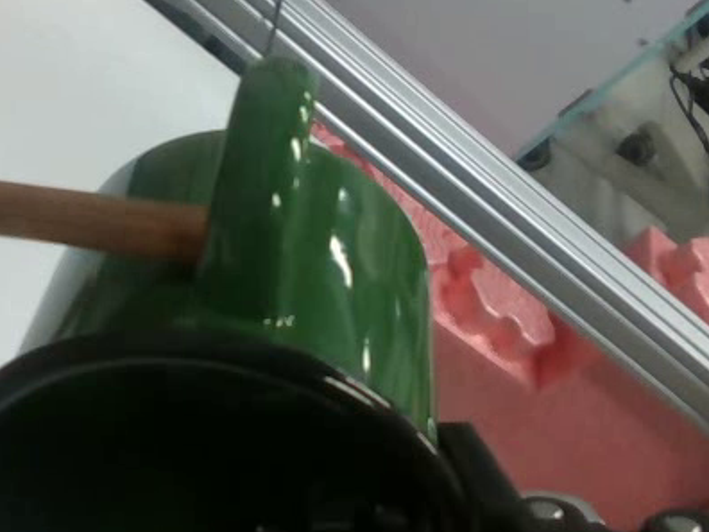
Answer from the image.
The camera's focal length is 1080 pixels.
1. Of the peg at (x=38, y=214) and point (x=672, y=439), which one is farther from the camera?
point (x=672, y=439)
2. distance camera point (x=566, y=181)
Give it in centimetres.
209.8
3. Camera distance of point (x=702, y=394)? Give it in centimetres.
106.0
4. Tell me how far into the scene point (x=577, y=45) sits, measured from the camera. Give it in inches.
42.4
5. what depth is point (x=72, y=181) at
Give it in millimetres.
579
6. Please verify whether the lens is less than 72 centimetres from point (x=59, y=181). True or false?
True
